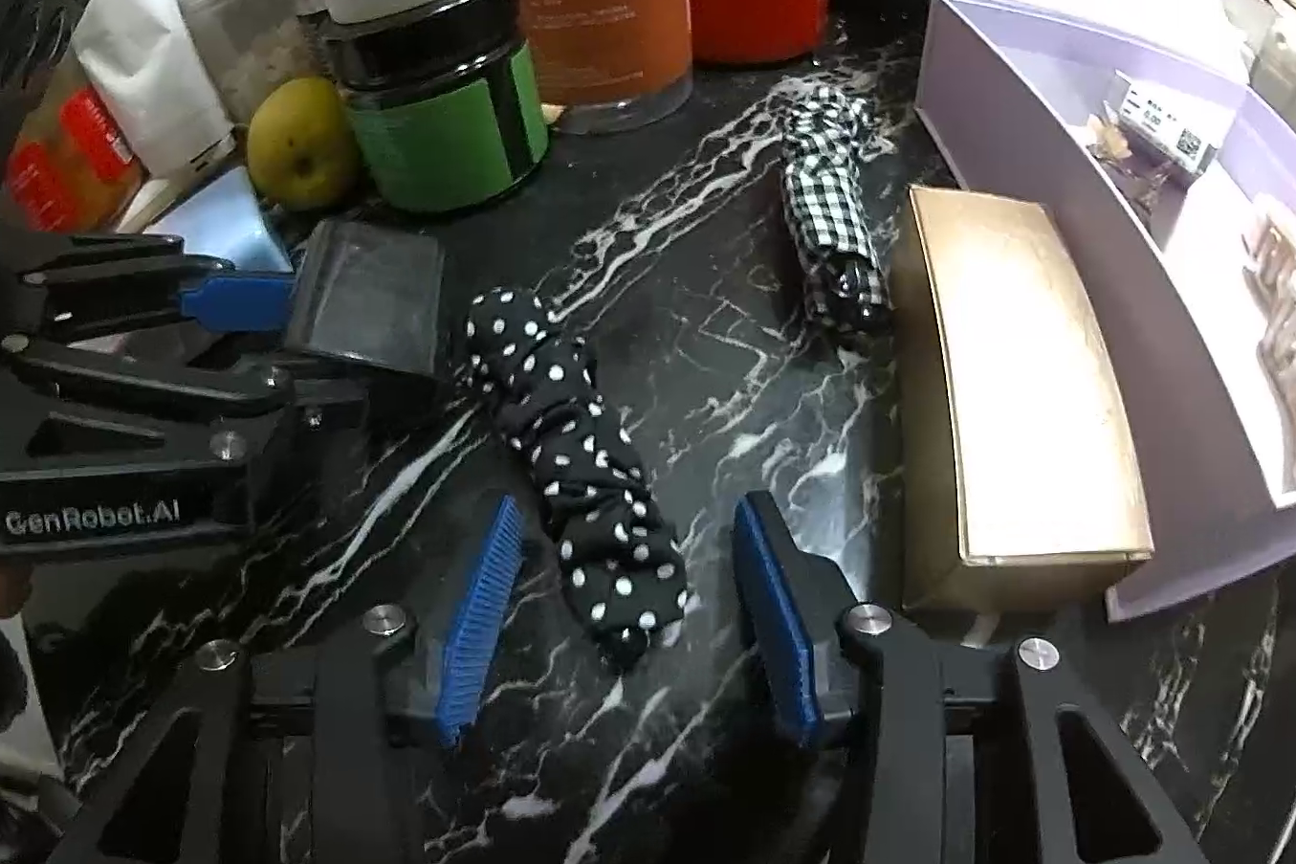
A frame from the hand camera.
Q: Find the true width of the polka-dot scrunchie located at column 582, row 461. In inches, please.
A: 0.9 inches
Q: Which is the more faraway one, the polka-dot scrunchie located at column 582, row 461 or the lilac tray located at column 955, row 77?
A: The lilac tray
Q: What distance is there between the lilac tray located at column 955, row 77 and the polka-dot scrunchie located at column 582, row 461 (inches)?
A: 7.8 inches
